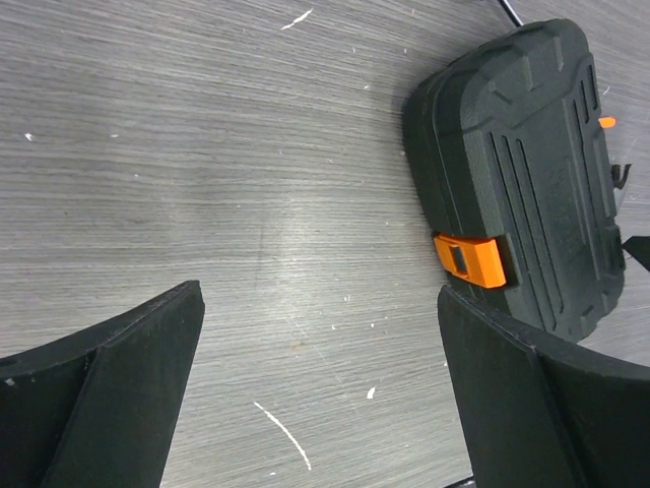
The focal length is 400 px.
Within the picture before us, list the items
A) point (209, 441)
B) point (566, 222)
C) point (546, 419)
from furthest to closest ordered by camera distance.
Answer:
point (566, 222) → point (209, 441) → point (546, 419)

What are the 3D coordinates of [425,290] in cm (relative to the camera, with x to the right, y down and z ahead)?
(8.1, 3.6, 32.4)

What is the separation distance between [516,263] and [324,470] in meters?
0.210

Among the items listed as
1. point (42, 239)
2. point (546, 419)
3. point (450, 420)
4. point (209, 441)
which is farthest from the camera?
point (450, 420)

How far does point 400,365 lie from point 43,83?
0.971 feet

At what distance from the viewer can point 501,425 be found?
96 mm

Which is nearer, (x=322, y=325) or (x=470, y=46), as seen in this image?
(x=322, y=325)

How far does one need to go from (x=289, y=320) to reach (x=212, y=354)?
0.054 metres

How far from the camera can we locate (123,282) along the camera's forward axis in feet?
0.713

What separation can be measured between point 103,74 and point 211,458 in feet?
0.773

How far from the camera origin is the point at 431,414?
0.353m

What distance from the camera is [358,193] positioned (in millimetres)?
279

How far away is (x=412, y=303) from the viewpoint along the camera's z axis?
32.1 cm

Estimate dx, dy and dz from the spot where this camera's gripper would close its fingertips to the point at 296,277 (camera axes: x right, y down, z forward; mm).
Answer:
(-17, 4, 118)

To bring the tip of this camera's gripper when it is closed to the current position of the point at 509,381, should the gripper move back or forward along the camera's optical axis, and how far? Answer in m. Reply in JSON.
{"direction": "back", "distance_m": 0.058}

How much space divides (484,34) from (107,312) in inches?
13.09

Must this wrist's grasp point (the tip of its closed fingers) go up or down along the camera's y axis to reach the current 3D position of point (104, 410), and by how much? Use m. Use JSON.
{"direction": "down", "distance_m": 0.017}

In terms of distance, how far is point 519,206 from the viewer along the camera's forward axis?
264 mm

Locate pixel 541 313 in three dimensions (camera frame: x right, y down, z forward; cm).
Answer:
(16.0, 5.0, 29.3)

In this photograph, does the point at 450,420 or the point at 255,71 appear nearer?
the point at 255,71

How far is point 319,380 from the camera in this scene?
289 millimetres

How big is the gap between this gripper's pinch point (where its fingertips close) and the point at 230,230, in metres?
0.110

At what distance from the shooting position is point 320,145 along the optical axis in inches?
10.23

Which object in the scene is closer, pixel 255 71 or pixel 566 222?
pixel 255 71

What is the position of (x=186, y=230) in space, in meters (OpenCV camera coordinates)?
(-0.080, -0.009, 0.229)

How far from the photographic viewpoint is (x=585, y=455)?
68mm
